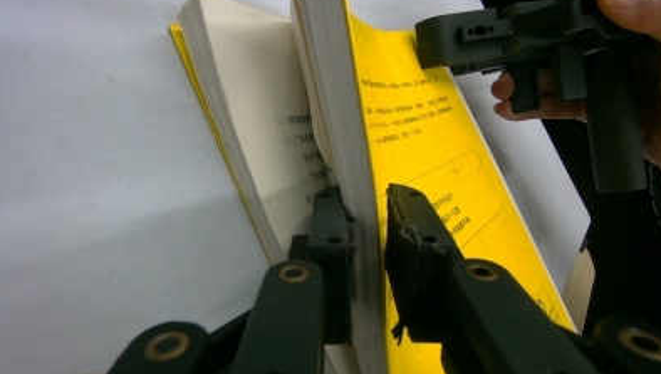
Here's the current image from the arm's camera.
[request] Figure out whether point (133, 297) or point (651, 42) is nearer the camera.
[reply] point (133, 297)
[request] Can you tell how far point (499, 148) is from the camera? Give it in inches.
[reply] 11.4 inches
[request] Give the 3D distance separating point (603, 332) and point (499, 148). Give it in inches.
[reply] 10.3 inches
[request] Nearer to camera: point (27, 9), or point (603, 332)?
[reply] point (603, 332)
